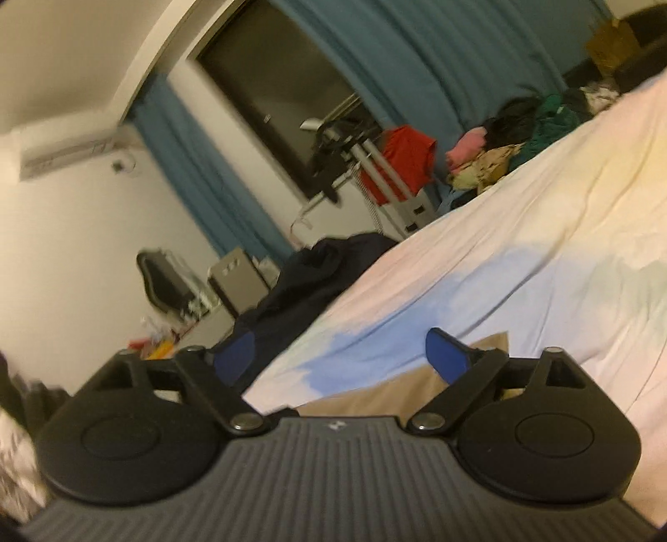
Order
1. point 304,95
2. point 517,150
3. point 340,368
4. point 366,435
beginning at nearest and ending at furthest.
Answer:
point 366,435 < point 340,368 < point 517,150 < point 304,95

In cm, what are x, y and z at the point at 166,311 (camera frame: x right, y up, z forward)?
(-95.9, -28.3, 152.0)

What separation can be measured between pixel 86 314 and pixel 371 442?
5.727 ft

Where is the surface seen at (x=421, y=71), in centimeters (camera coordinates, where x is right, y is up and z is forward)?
(40.6, 93.2, 128.7)

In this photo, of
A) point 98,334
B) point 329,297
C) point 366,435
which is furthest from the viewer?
point 98,334

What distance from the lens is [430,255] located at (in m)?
0.542

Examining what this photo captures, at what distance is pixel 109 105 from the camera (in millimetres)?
1732

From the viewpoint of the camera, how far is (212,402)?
62mm

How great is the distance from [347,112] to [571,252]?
176.9 centimetres

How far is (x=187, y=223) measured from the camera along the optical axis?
2147mm

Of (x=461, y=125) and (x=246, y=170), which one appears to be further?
(x=246, y=170)

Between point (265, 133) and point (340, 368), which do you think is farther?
point (265, 133)

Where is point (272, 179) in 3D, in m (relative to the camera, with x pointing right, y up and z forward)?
(-0.446, 0.543, 2.005)

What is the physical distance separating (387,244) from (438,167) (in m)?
0.888

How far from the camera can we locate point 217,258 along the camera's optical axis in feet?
7.454

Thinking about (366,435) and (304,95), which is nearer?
(366,435)

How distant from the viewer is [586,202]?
0.321 meters

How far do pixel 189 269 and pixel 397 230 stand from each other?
57.05 inches

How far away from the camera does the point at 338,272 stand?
65.6cm

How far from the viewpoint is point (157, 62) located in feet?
5.508

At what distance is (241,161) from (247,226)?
0.460 meters

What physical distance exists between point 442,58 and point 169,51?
6.136ft

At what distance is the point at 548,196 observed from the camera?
0.376 metres
